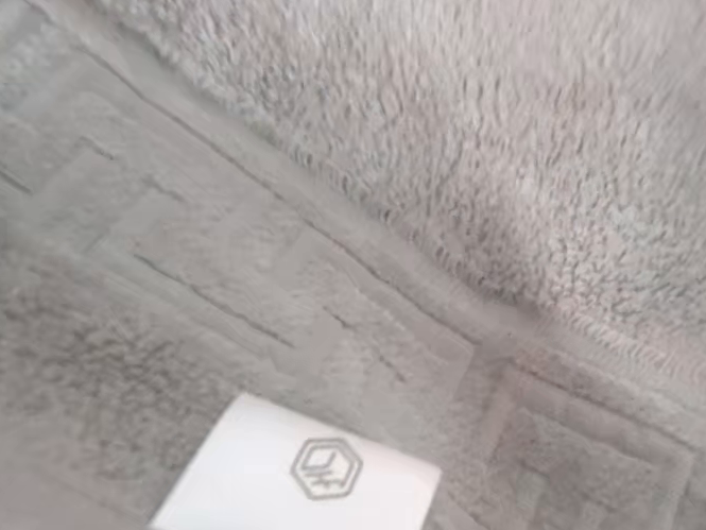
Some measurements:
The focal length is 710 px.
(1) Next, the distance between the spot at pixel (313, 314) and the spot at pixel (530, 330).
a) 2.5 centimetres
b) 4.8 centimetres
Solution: b
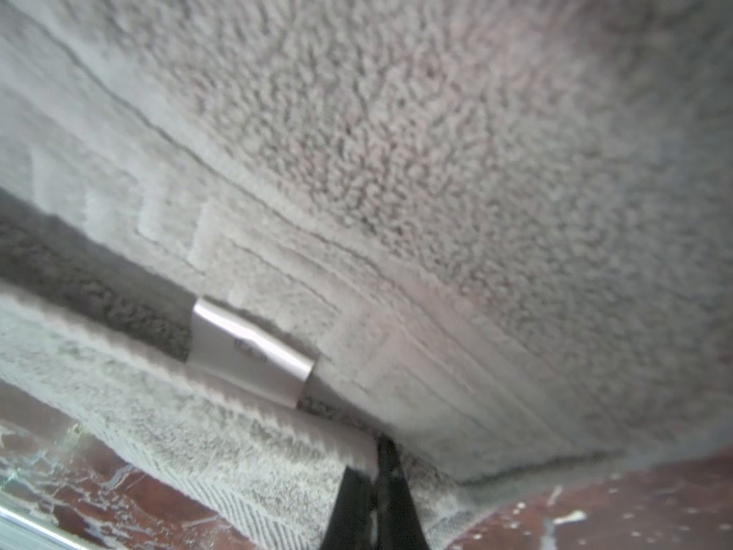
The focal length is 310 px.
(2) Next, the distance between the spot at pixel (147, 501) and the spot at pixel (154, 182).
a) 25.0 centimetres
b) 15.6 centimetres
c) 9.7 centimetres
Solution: b
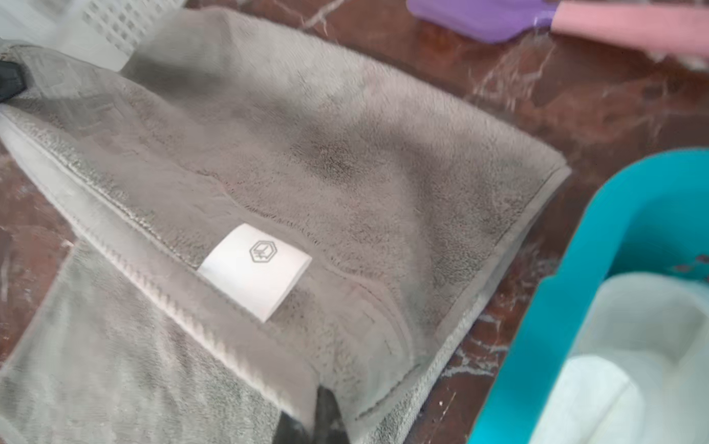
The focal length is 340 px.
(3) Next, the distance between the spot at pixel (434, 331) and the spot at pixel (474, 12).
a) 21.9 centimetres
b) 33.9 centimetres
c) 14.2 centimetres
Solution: a
